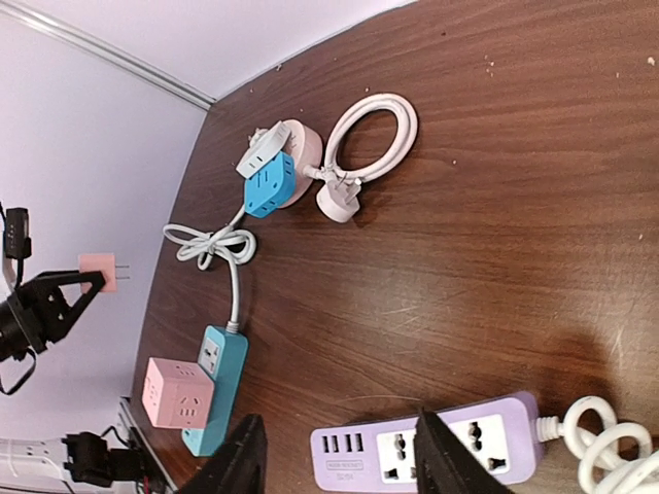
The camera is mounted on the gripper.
Prompt: Annotating this image, I draw a line starting at the pink cube plug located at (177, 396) and ending at the gripper. Does it head right or left?
Response: right

Prompt: In a sideways sweep starting at the far left edge of the camera view, does the gripper line up with the blue adapter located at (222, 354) after or before its current spot?
Response: before

Prompt: To centre the blue adapter in view, should the wrist camera pan right or left?
Response: left

